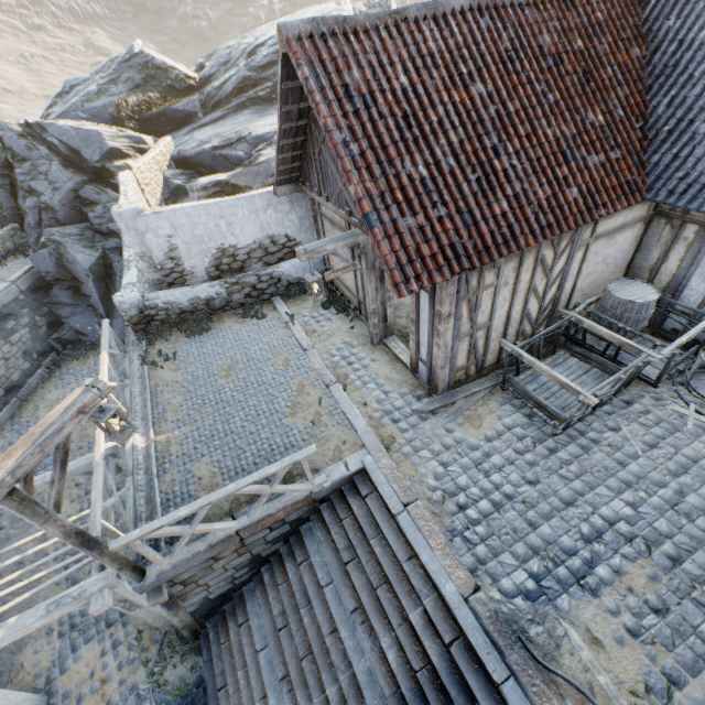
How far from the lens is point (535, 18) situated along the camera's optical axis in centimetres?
640

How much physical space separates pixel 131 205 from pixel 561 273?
10141mm

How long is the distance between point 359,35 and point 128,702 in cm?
1267

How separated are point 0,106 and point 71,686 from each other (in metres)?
119

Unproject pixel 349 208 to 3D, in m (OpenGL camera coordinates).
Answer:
(-0.05, 2.87, -7.03)

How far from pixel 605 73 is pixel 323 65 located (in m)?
5.53

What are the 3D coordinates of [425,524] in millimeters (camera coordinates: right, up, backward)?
(1145, -2696, -5512)

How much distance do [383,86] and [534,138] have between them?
9.04 ft

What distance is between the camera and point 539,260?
6277 millimetres

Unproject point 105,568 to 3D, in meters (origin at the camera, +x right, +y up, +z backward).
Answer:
(-4.13, -3.62, -5.89)

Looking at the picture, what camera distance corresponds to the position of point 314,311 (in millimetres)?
10273

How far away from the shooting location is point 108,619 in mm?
7980

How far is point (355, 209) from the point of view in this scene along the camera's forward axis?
6793 millimetres

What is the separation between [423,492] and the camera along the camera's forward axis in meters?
5.95

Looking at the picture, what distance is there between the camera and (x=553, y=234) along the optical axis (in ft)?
19.2

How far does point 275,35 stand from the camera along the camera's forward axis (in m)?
19.9

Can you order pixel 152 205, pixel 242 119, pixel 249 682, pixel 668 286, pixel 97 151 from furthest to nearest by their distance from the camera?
pixel 242 119 → pixel 97 151 → pixel 152 205 → pixel 668 286 → pixel 249 682

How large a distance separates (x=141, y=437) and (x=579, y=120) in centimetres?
1054

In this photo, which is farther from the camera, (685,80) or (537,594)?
(685,80)

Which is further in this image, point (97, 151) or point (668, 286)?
point (97, 151)

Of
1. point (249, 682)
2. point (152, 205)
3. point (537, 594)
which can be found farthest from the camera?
point (152, 205)

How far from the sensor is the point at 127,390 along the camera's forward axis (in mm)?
8375

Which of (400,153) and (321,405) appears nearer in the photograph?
(400,153)
